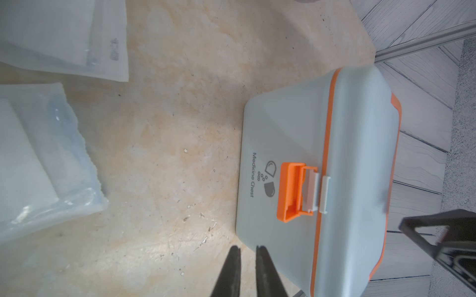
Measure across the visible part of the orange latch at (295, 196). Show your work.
Physical size ≈ 4.6 cm
Edges: (294, 218), (299, 163)
Size in pixels = √((299 - 294)² + (218 - 163)²) = 55 px
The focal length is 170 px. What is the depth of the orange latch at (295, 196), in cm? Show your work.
Depth = focal length × physical size / size in pixels = 170 × 4.6 / 55 = 14.2 cm
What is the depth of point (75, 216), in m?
0.14
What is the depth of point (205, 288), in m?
0.23
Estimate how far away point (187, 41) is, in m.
0.18
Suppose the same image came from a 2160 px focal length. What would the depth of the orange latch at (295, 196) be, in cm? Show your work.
Depth = focal length × physical size / size in pixels = 2160 × 4.6 / 55 = 180.7 cm
